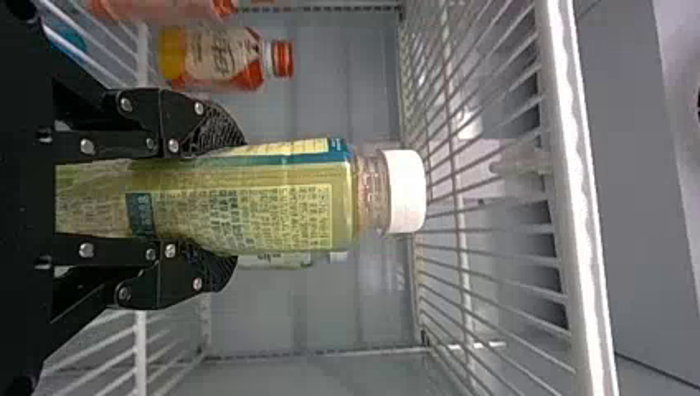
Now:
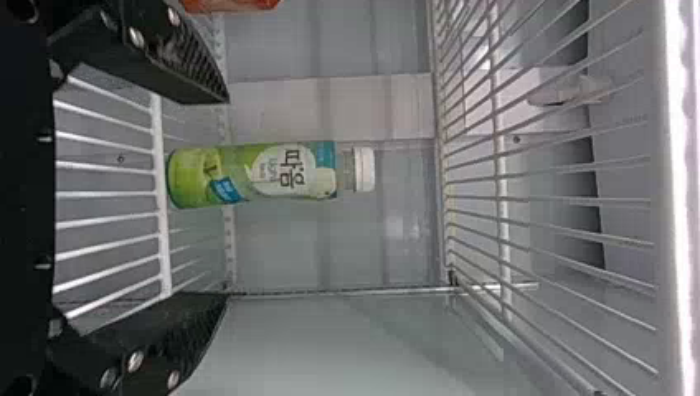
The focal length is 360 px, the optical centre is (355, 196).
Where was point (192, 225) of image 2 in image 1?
hidden
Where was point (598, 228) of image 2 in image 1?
[559, 289]
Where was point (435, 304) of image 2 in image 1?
[407, 365]
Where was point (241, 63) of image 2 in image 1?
hidden
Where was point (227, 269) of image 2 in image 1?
[202, 333]
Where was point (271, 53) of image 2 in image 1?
[252, 122]
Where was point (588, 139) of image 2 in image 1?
[544, 202]
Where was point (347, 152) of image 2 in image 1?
hidden
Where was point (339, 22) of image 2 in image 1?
[315, 94]
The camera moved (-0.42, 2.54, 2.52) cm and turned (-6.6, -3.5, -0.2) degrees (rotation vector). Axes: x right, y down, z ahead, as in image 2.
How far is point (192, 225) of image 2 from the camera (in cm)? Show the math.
Match in image 1: hidden, so can't triangulate
Depth ≈ 46.0 cm
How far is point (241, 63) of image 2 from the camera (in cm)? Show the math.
Match in image 1: hidden, so can't triangulate
Depth ≈ 46.7 cm
